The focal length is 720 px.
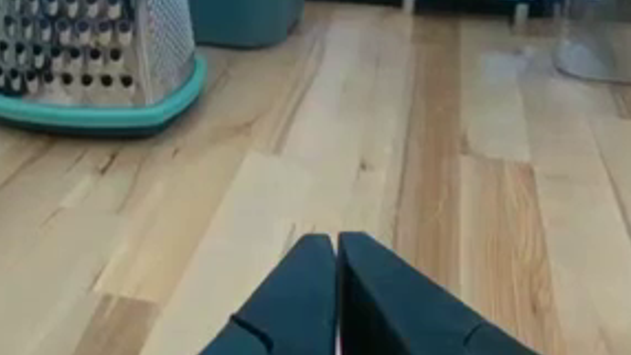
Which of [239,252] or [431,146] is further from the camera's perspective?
[431,146]

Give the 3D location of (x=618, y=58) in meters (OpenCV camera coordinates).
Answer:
(0.236, -0.094, 0.567)

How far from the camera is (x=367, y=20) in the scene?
67.2 cm

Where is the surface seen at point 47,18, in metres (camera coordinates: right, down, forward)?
(-0.168, -0.099, 0.433)

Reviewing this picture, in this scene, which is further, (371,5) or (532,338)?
(371,5)

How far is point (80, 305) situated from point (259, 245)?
94mm

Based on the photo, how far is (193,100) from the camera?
0.513 meters

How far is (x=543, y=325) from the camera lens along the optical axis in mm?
327

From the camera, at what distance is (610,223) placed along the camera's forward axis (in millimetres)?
398

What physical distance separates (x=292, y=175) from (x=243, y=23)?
8.21 inches

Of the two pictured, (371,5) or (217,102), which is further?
(371,5)

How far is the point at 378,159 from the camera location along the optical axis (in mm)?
450

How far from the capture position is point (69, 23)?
43.1 cm

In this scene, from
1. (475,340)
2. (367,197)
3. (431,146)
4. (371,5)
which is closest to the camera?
(475,340)

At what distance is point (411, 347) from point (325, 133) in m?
0.412

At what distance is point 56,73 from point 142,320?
0.202 meters

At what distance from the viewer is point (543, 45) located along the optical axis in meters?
0.631

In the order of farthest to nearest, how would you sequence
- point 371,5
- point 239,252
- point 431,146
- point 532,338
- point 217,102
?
point 371,5
point 217,102
point 431,146
point 239,252
point 532,338

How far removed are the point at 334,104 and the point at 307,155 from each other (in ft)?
0.256

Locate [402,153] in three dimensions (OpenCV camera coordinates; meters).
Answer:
(0.055, -0.016, 0.459)

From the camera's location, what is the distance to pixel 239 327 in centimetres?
7.4

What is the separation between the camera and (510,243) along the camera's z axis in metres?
0.381

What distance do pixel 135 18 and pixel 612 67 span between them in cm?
37.1
